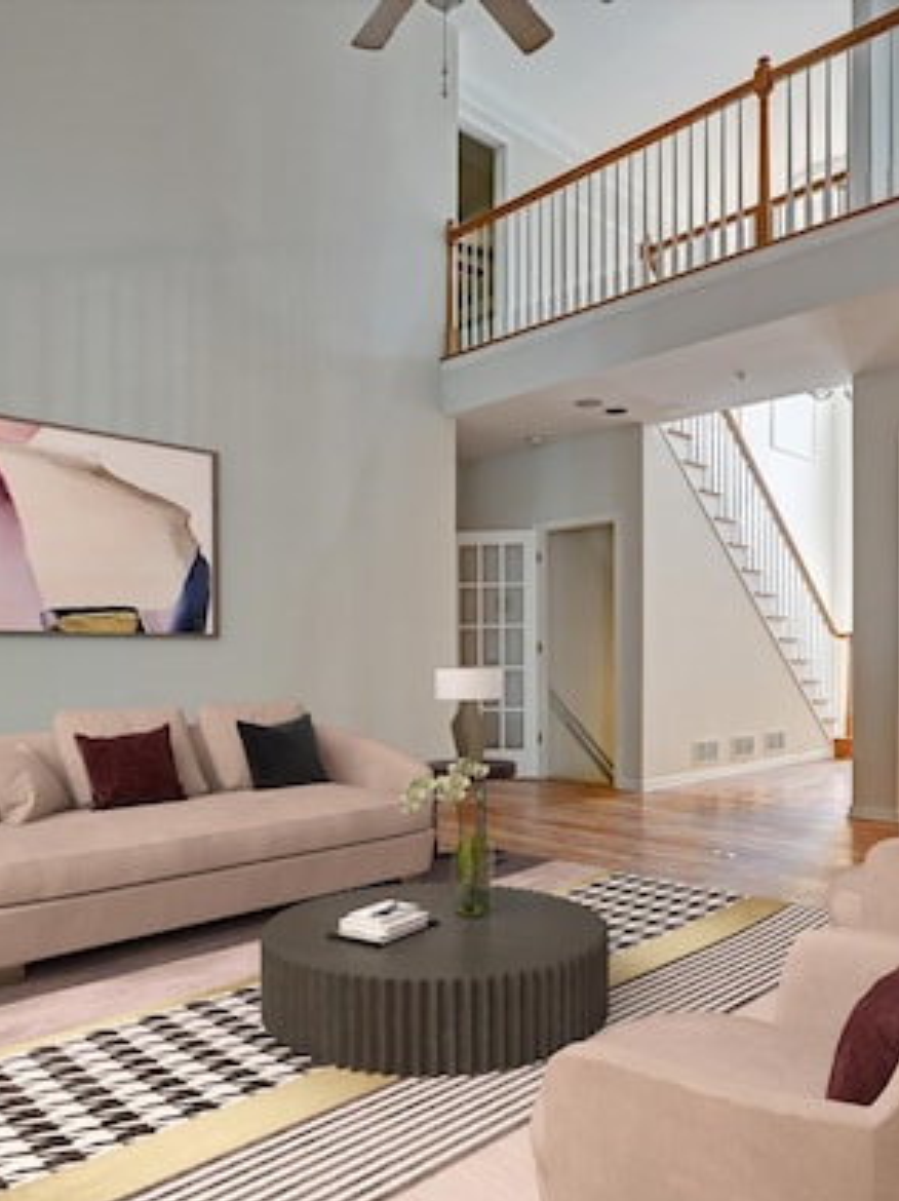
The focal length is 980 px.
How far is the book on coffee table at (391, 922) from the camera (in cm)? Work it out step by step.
Edge pixels: (338, 938), (423, 908)
Real size: about 25.8 cm
Apparent size = sqrt((423 - 338)^2 + (938 - 908)^2) = 90 px
Depth = focal length * real size / apparent size = 980 * 25.8 / 90 = 280.9 cm
